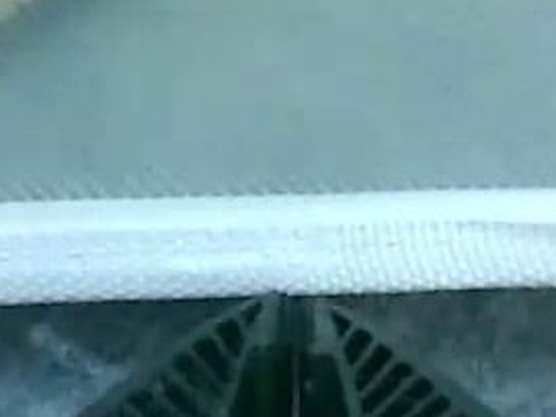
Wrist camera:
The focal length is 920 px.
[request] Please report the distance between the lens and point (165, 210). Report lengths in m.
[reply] About 0.139 meters
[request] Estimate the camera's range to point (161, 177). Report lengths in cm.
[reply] About 14.2 centimeters
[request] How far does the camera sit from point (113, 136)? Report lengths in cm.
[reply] About 14.4 centimeters
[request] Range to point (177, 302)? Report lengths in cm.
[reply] About 14.0 centimeters
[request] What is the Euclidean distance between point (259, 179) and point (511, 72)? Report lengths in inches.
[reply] About 1.6 inches
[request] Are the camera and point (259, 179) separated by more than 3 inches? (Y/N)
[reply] Y
